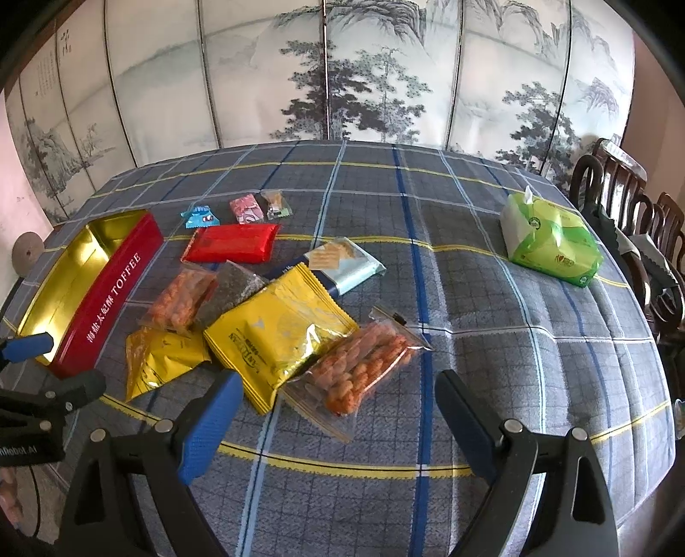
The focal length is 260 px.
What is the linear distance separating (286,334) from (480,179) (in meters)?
0.450

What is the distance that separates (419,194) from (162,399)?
0.393m

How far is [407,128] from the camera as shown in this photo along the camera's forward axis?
0.857 metres

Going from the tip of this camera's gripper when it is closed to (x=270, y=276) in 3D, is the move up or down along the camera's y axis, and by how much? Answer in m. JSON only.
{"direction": "up", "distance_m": 0.054}

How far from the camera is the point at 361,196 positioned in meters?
0.342

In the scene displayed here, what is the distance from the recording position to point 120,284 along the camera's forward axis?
0.722ft

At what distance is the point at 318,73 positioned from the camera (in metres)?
0.683

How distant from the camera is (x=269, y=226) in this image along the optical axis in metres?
0.281

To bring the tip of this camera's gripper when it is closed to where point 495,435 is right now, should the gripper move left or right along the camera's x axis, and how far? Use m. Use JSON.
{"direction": "right", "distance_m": 0.047}

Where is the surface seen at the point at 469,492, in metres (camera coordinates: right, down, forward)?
(0.087, 0.130, 0.121)

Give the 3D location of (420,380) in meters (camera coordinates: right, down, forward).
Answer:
(0.060, 0.061, 0.178)

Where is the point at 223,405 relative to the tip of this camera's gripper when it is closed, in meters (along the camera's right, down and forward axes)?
(-0.043, 0.003, -0.045)

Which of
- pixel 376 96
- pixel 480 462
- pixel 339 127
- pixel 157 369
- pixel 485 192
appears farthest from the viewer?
pixel 339 127

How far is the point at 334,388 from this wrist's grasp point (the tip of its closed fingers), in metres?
0.038

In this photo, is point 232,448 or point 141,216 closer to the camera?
point 232,448

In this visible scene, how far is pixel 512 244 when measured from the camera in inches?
10.10

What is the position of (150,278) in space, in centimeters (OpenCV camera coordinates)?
(-21.9, -2.1, 25.2)

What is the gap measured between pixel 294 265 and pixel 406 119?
934mm

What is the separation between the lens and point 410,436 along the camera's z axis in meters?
0.154

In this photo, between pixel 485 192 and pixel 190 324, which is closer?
pixel 190 324

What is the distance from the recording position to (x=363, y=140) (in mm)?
900

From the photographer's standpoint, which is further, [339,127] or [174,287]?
[339,127]

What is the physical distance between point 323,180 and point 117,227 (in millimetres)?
328

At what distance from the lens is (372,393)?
6.89 inches

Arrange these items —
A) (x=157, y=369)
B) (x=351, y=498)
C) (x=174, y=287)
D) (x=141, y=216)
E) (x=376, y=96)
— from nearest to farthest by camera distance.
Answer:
(x=351, y=498)
(x=157, y=369)
(x=174, y=287)
(x=141, y=216)
(x=376, y=96)

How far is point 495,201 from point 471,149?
2.579ft

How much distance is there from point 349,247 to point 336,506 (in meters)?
0.215
